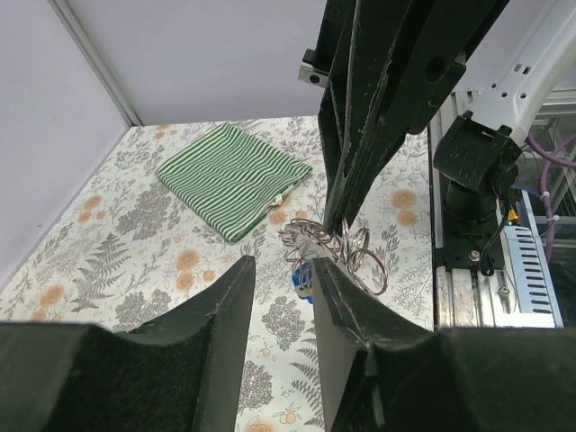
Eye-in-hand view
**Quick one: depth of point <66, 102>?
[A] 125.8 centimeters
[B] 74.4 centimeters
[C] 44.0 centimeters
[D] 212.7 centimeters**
B

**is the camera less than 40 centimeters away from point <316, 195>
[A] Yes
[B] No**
B

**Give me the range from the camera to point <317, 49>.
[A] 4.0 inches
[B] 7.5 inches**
B

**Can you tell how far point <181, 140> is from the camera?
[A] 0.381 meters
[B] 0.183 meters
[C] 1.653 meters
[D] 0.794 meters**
D

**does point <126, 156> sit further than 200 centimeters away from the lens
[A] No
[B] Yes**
A

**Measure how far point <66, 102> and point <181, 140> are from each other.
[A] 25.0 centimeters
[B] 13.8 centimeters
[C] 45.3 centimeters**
A

